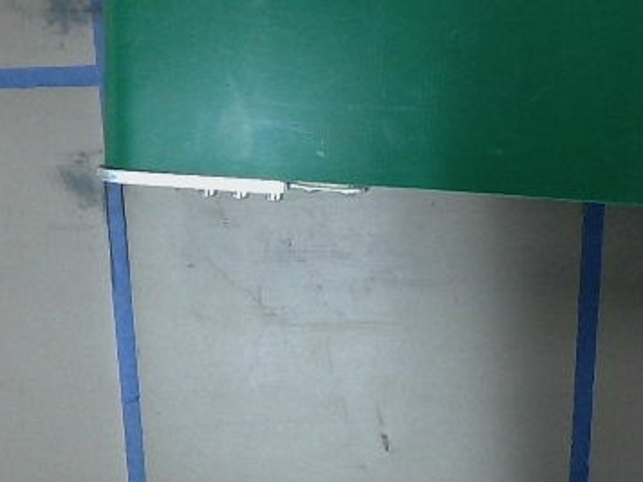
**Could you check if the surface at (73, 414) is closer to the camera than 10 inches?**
no

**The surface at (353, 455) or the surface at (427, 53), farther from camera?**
surface at (353, 455)

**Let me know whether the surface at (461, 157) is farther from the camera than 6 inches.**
yes

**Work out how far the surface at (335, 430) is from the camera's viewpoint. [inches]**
17.6

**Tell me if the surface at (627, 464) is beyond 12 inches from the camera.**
yes

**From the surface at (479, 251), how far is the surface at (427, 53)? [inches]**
4.8

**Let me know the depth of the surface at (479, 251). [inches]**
16.4

